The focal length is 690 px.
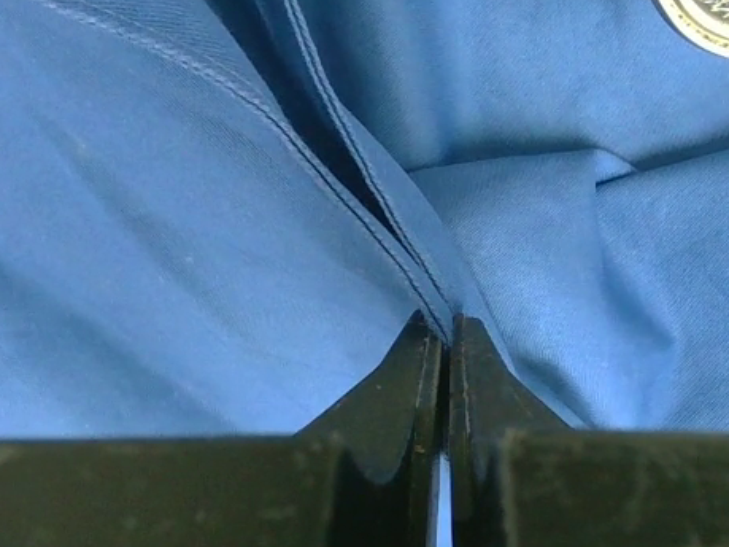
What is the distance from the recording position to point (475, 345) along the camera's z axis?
0.392 feet

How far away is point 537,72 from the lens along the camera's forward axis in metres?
0.207

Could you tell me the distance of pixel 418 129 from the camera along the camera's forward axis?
216 mm

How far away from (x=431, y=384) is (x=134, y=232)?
0.143m

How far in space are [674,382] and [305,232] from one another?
129 millimetres

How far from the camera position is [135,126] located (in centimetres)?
20.5

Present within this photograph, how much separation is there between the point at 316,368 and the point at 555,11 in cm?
13.3

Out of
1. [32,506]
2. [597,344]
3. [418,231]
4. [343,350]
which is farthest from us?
[343,350]

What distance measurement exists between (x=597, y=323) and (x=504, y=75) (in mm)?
81

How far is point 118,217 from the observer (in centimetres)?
21.7

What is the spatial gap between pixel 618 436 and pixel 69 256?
0.217 m

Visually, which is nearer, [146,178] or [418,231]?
[418,231]

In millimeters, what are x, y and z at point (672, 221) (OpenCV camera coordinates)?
(98, -16, 207)

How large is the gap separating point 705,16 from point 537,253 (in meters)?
0.079

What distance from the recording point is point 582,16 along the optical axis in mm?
198

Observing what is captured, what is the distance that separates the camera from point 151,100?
7.92 inches

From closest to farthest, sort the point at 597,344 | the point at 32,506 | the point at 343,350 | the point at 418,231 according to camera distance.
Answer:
the point at 32,506 < the point at 418,231 < the point at 597,344 < the point at 343,350

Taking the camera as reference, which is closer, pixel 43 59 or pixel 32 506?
pixel 32 506

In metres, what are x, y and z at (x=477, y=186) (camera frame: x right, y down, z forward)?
(0.034, -0.026, 0.199)

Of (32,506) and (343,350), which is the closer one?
(32,506)

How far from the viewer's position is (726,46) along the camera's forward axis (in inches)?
5.32

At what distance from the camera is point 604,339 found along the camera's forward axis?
196mm

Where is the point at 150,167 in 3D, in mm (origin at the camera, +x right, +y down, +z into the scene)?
(-62, -31, 209)
